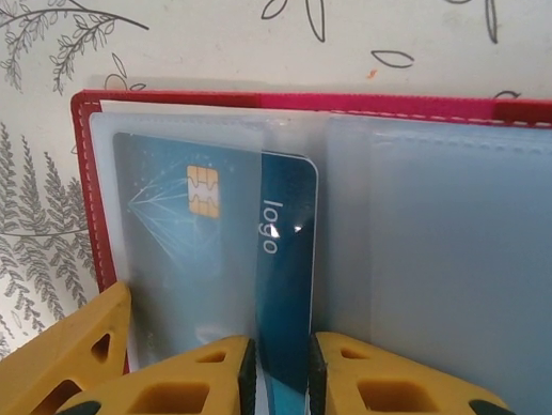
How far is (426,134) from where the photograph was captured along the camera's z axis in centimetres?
6.9

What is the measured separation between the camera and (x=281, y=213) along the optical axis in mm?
82

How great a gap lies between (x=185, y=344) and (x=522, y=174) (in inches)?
3.42

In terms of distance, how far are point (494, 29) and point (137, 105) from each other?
8.0 cm

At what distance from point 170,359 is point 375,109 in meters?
0.059

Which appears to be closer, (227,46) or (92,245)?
(227,46)

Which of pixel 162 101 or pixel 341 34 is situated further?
pixel 162 101

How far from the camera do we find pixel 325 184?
79mm

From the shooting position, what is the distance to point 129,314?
109 millimetres

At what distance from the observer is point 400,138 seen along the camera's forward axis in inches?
2.82

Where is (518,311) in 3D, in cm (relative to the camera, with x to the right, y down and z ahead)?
(4.0, 1.7, 6.8)

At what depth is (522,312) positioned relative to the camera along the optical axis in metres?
0.068

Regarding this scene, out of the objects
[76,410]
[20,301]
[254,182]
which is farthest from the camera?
[20,301]

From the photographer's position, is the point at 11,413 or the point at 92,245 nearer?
the point at 11,413

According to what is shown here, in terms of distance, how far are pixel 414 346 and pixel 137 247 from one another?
71 millimetres

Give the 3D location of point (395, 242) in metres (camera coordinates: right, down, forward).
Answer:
(0.022, 0.006, 0.076)

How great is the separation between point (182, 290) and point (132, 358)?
0.038m

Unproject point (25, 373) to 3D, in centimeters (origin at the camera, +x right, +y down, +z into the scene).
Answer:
(-5.8, 3.8, 9.8)

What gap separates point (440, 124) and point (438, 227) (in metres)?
0.017

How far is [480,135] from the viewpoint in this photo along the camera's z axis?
0.064 m

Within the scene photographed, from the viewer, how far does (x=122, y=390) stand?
2.65 inches

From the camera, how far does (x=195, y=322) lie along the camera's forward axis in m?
0.104

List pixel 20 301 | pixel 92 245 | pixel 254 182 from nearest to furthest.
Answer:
pixel 254 182 < pixel 92 245 < pixel 20 301
